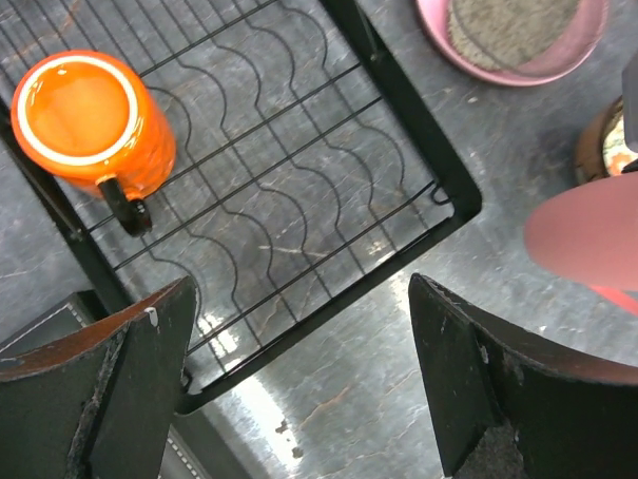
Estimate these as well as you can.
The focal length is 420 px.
Would turning the camera right reduce the error in centring the orange mug?
no
If pixels are streamed from the bottom row upward, does the orange mug arrive after the black handle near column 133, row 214?
yes
Cropping slivers off the image's upper edge, which object is lost sooner, the black handle or the orange mug?
the orange mug
Where should a robot be, left or right of the black handle, to pull it away from the side edge of the picture it's nearest?
right
